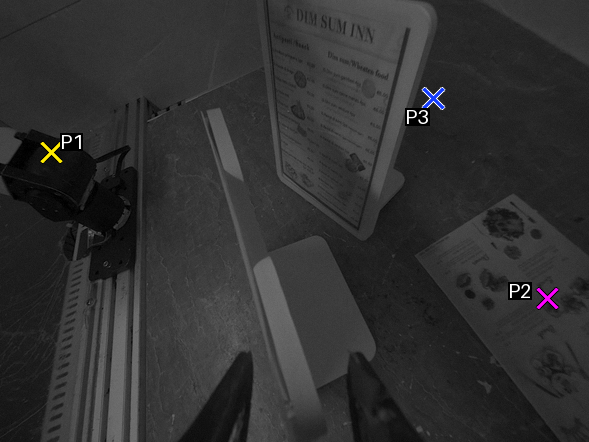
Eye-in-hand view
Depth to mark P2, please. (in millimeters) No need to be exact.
The camera is separated from mark P2 by 238 mm.
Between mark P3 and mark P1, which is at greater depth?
Looking at mark P3 and mark P1, the one further back is mark P3.
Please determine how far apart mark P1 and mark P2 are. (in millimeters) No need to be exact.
The actual distance between mark P1 and mark P2 is close to 586 mm.
